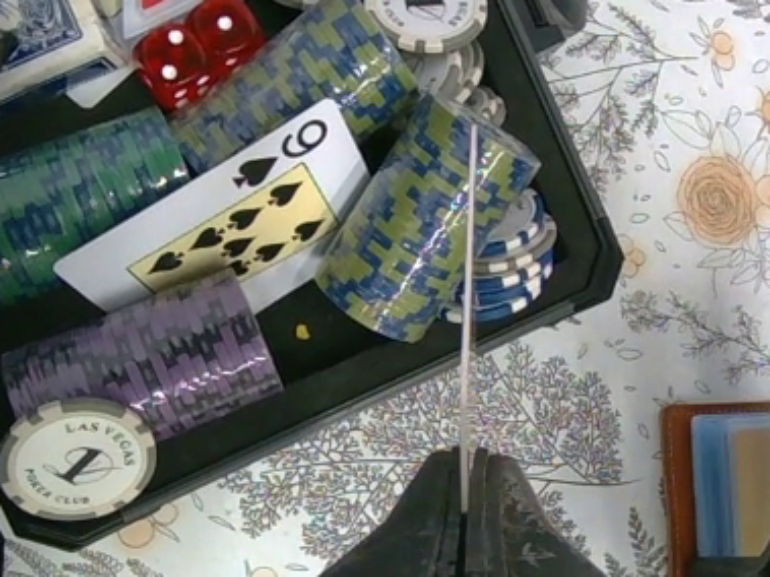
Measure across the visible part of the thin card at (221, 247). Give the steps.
Physical span: about 8.0 cm
Edge pixels: (129, 304), (362, 162)
Apparent span = sqrt((362 - 129)^2 + (304 - 162)^2) = 273 px
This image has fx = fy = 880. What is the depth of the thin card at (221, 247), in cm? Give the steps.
Depth = focal length * physical span / apparent span = 880 * 8.0 / 273 = 25.8 cm
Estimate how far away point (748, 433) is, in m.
0.35
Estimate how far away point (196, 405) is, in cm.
24.5
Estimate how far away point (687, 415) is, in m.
0.36
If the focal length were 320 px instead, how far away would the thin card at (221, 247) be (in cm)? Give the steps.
Depth = focal length * physical span / apparent span = 320 * 8.0 / 273 = 9.4 cm
